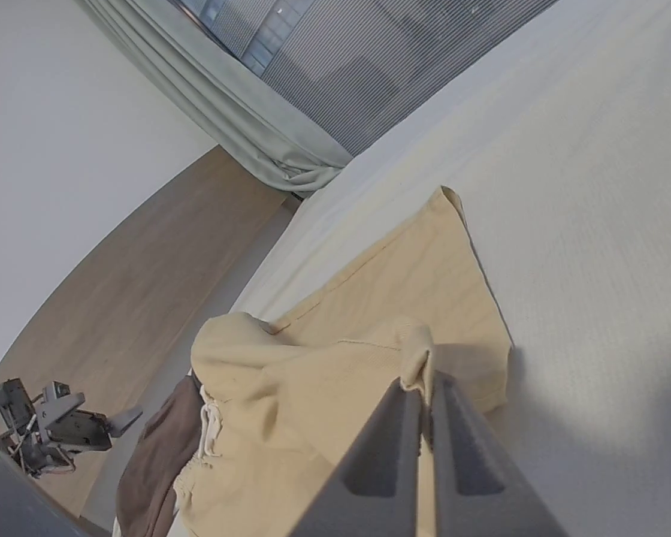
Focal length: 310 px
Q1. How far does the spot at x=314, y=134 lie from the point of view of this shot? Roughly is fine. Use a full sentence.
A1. The spot at x=314, y=134 sits 119 cm from the camera.

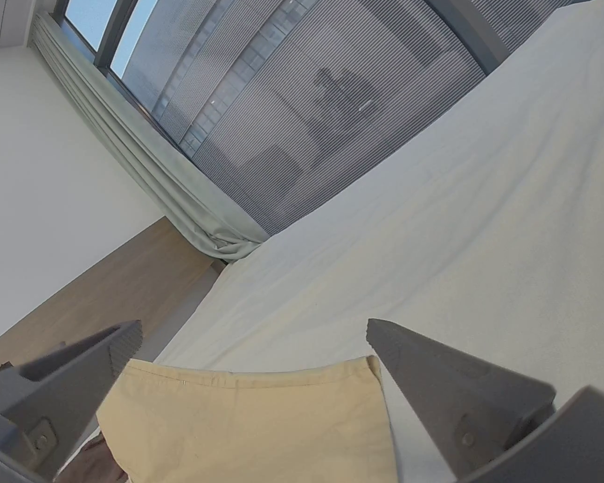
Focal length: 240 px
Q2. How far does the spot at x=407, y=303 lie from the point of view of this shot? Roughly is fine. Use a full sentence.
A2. The spot at x=407, y=303 sits 31 cm from the camera.

